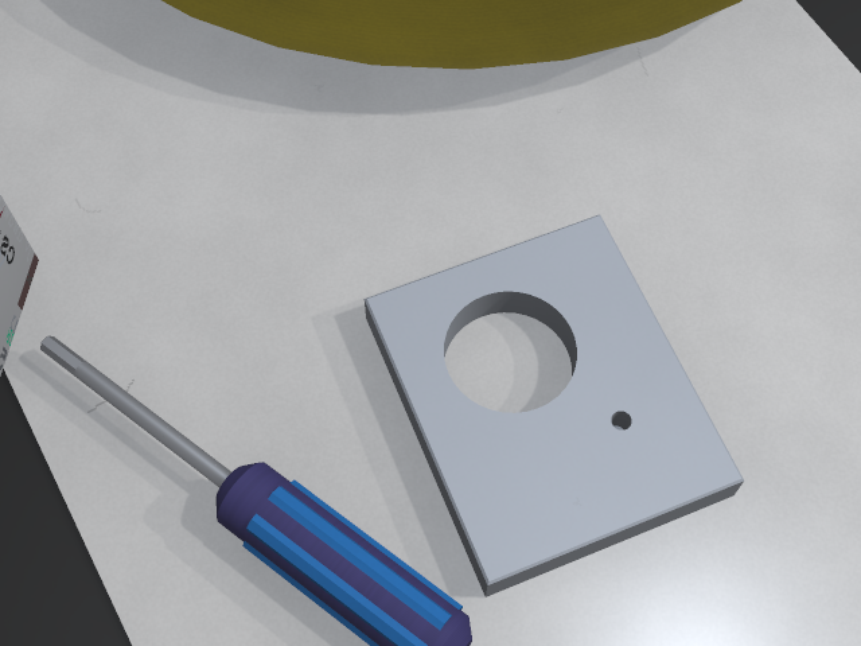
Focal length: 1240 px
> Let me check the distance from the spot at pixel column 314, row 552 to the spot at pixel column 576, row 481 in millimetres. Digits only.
52
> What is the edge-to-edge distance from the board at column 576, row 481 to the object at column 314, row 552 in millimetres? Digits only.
6
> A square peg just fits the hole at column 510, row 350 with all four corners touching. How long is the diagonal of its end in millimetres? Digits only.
27
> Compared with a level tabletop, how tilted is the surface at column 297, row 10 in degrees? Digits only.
19
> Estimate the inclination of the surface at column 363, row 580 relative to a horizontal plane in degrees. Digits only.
6
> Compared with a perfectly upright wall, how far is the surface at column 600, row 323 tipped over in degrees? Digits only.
90
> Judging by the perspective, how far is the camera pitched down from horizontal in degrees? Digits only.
64
